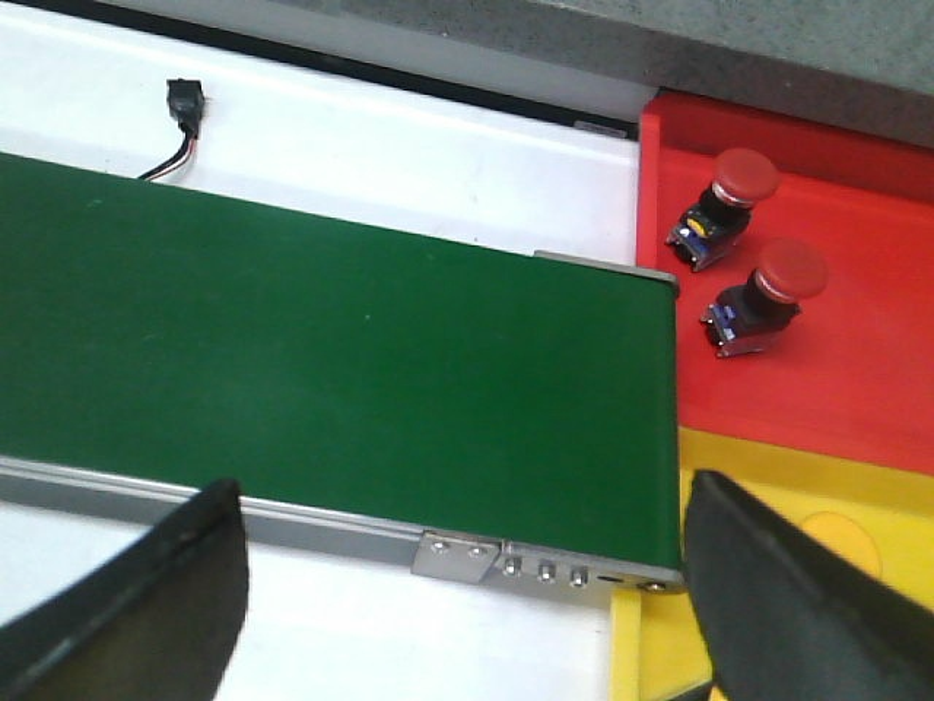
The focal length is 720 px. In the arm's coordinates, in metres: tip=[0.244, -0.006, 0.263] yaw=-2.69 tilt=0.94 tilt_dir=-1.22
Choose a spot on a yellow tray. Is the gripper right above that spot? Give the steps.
Yellow tray: at (870, 511)
Where the gripper would land: (419, 686)
Offset right in the image: about 0.248 m
Offset up in the image: about 0.095 m
Image right, in the arm's axes = (cos(yaw), sin(yaw)) = (cos(-2.69), sin(-2.69)) = (-0.900, -0.436)
Image up, in the arm's axes = (-sin(yaw), cos(yaw)) = (0.436, -0.900)
Move = offset right * image right + offset up * image up = 0.248 * (-0.900, -0.436) + 0.095 * (0.436, -0.900) = (-0.182, -0.194) m
New position = tip + move = (0.244, -0.006) + (-0.182, -0.194) = (0.062, -0.200) m
Length of the move = sqrt((-0.182)^2 + (-0.194)^2) = 0.266 m
Lined up (within 0.02 m)? 0.266 >= 0.02, so no
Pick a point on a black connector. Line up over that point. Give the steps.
Black connector: at (186, 98)
Where the gripper would land: (419, 686)
Offset right in the image: about -0.154 m
Offset up in the image: about 0.343 m
Image right, in the arm's axes = (cos(yaw), sin(yaw)) = (cos(-2.69), sin(-2.69)) = (-0.900, -0.436)
Image up, in the arm's axes = (-sin(yaw), cos(yaw)) = (0.436, -0.900)
Move = offset right * image right + offset up * image up = -0.154 * (-0.900, -0.436) + 0.343 * (0.436, -0.900) = (0.288, -0.242) m
New position = tip + move = (0.244, -0.006) + (0.288, -0.242) = (0.532, -0.248) m
Length of the move = sqrt(0.288^2 + (-0.242)^2) = 0.376 m
Lined up before moving (within 0.02 m)? 0.376 >= 0.02, so no
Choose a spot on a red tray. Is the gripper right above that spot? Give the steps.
Red tray: at (841, 387)
Where the gripper would land: (419, 686)
Offset right in the image: about 0.254 m
Offset up in the image: about 0.170 m
Image right, in the arm's axes = (cos(yaw), sin(yaw)) = (cos(-2.69), sin(-2.69)) = (-0.900, -0.436)
Image up, in the arm's axes = (-sin(yaw), cos(yaw)) = (0.436, -0.900)
Move = offset right * image right + offset up * image up = 0.254 * (-0.900, -0.436) + 0.170 * (0.436, -0.900) = (-0.154, -0.264) m
New position = tip + move = (0.244, -0.006) + (-0.154, -0.264) = (0.090, -0.270) m
Length of the move = sqrt((-0.154)^2 + (-0.264)^2) = 0.306 m
Lined up (within 0.02 m)? 0.306 >= 0.02, so no
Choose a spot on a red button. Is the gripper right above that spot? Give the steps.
Red button: at (745, 171)
Where the gripper would land: (419, 686)
Offset right in the image: about 0.178 m
Offset up in the image: about 0.262 m
Image right, in the arm's axes = (cos(yaw), sin(yaw)) = (cos(-2.69), sin(-2.69)) = (-0.900, -0.436)
Image up, in the arm's axes = (-sin(yaw), cos(yaw)) = (0.436, -0.900)
Move = offset right * image right + offset up * image up = 0.178 * (-0.900, -0.436) + 0.262 * (0.436, -0.900) = (-0.046, -0.313) m
New position = tip + move = (0.244, -0.006) + (-0.046, -0.313) = (0.198, -0.319) m
Length of the move = sqrt((-0.046)^2 + (-0.313)^2) = 0.316 m
Lined up (within 0.02 m)? 0.316 >= 0.02, so no
